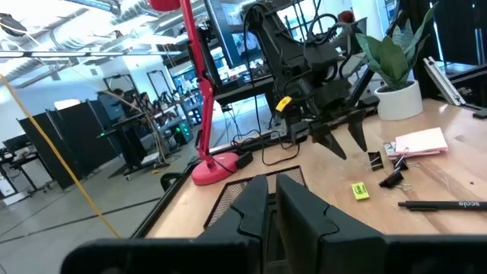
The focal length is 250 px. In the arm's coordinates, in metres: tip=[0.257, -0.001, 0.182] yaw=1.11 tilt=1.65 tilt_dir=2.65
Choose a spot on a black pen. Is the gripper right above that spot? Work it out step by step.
Black pen: at (416, 205)
Going straight down, the gripper lands: below the picture
Offset right in the picture: about 0.160 m
Offset up in the picture: about 0.186 m
Picture right, in the arm's axes = (cos(yaw), sin(yaw)) = (cos(1.11), sin(1.11)) = (0.445, 0.896)
Picture up, in the arm's axes = (-sin(yaw), cos(yaw)) = (-0.896, 0.445)
Move = offset right * picture right + offset up * picture up = 0.160 * (0.445, 0.896) + 0.186 * (-0.896, 0.445) = (-0.095, 0.226) m
Goal = tip + move = (0.257, -0.001) + (-0.095, 0.226) = (0.162, 0.225) m
Distance to move = sqrt((-0.095)^2 + 0.226^2) = 0.245 m
Lined up (within 0.02 m)? 0.245 >= 0.02, so no
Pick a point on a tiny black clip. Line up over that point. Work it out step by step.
Tiny black clip: at (394, 178)
Going straight down, the gripper lands: below the picture
Offset right in the picture: about 0.171 m
Offset up in the picture: about 0.251 m
Picture right, in the arm's axes = (cos(yaw), sin(yaw)) = (cos(1.11), sin(1.11)) = (0.445, 0.896)
Picture up, in the arm's axes = (-sin(yaw), cos(yaw)) = (-0.896, 0.445)
Move = offset right * picture right + offset up * picture up = 0.171 * (0.445, 0.896) + 0.251 * (-0.896, 0.445) = (-0.149, 0.265) m
Goal = tip + move = (0.257, -0.001) + (-0.149, 0.265) = (0.108, 0.264) m
Distance to move = sqrt((-0.149)^2 + 0.265^2) = 0.304 m
Lined up before the move (within 0.02 m)? 0.304 >= 0.02, so no
